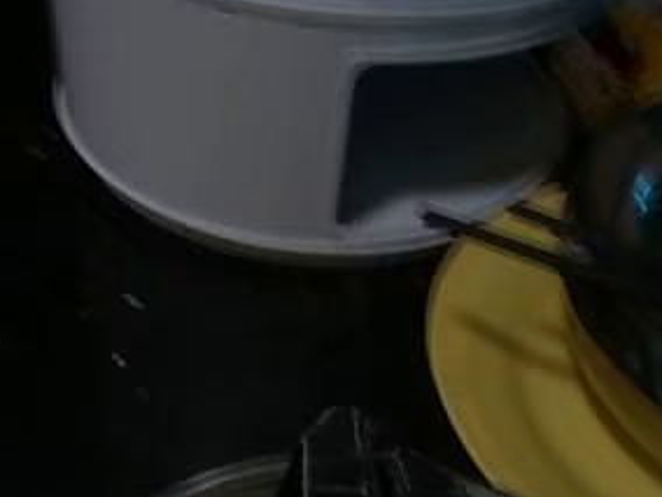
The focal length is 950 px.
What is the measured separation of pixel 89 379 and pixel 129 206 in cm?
9.7

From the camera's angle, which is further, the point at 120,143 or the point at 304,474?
the point at 120,143

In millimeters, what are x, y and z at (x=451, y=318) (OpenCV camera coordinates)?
(44, 25, 351)

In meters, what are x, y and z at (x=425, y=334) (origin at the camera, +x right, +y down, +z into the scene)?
(0.037, 0.034, 0.374)

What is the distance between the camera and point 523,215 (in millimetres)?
389

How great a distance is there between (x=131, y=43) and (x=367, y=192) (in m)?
0.108

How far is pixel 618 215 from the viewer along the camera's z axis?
31.9 cm

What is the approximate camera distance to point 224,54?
323 mm

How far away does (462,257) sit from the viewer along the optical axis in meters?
0.376

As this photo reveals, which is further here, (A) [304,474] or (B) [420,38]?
(B) [420,38]

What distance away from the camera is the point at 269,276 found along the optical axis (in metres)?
0.389

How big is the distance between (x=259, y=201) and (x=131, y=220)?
0.081m

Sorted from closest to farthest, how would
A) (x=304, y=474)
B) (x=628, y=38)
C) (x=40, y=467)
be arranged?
(x=304, y=474) < (x=40, y=467) < (x=628, y=38)

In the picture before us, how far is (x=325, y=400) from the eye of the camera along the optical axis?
1.126 ft

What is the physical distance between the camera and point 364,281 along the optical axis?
39.3cm

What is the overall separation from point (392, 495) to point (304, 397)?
257mm

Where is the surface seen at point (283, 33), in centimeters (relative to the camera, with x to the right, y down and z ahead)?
(-1.6, -6.9, 31.3)

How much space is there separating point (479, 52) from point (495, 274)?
0.089 m

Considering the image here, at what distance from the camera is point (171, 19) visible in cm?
32.4

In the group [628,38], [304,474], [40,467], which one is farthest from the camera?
[628,38]

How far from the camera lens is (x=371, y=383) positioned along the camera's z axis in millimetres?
352

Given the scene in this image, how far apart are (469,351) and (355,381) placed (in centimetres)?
4.4

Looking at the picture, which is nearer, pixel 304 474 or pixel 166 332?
pixel 304 474
